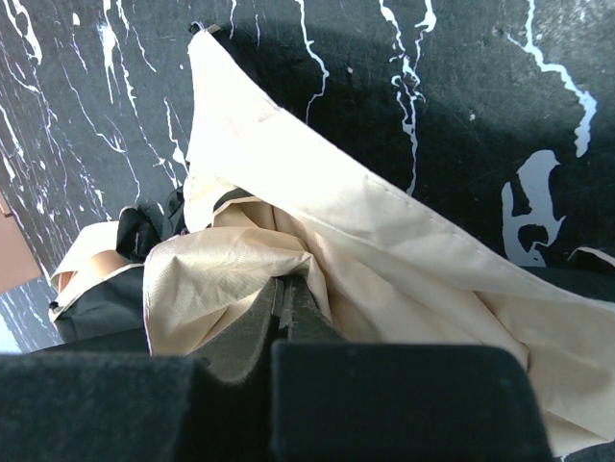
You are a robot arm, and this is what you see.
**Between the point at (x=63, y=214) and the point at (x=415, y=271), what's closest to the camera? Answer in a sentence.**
In the depth comparison of the point at (x=63, y=214) and the point at (x=415, y=271), the closer one is the point at (x=415, y=271).

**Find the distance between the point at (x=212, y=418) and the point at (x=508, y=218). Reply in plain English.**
Straight-line distance, the point at (x=212, y=418) to the point at (x=508, y=218): 8.8 centimeters.

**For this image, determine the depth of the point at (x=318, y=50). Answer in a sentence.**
Along the camera's viewing axis, the point at (x=318, y=50) is 11.8 centimeters out.

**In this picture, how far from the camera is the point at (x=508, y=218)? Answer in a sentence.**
Looking through the camera, the point at (x=508, y=218) is about 10.3 centimeters away.

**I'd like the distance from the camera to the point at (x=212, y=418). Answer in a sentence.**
From the viewpoint of this photo, the point at (x=212, y=418) is 4.2 centimeters away.

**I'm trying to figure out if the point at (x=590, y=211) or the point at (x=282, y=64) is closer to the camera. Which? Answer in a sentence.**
Comparing the point at (x=590, y=211) with the point at (x=282, y=64), the nearer to the camera is the point at (x=590, y=211).

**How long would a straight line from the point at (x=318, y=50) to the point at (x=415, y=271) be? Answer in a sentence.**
Between the point at (x=318, y=50) and the point at (x=415, y=271), the distance is 6.8 centimeters.

